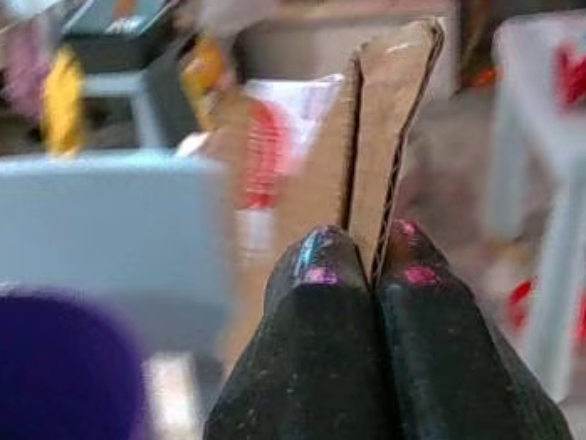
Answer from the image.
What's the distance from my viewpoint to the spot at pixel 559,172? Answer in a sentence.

The spot at pixel 559,172 lies at roughly 861 mm from the camera.

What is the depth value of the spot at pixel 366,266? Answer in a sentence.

The photo places the spot at pixel 366,266 at a depth of 89 mm.

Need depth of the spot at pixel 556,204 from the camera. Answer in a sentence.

The spot at pixel 556,204 is at a depth of 889 mm.

